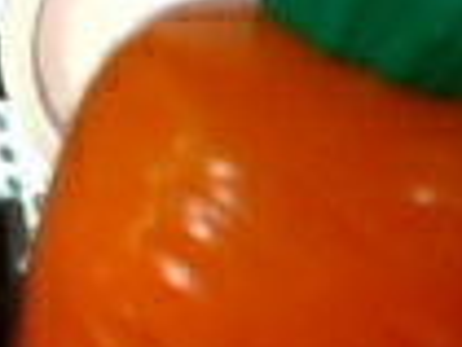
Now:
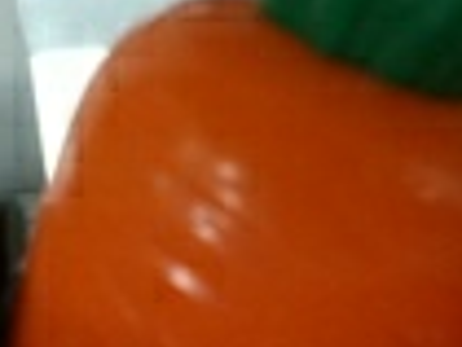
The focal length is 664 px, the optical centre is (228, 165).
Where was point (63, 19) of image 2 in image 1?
out of view
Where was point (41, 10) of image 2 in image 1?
out of view
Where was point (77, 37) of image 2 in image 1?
out of view
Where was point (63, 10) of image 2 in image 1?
out of view
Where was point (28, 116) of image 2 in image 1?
out of view
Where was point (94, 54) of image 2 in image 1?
out of view
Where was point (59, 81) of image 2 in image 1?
out of view
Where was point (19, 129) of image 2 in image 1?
out of view
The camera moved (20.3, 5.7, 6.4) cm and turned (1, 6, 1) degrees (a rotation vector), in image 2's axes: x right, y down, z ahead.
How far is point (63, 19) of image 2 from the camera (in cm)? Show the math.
In image 1: out of view, so can't triangulate
Estimated depth ~ 19.4 cm
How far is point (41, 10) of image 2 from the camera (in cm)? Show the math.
In image 1: out of view, so can't triangulate
Estimated depth ~ 19.2 cm
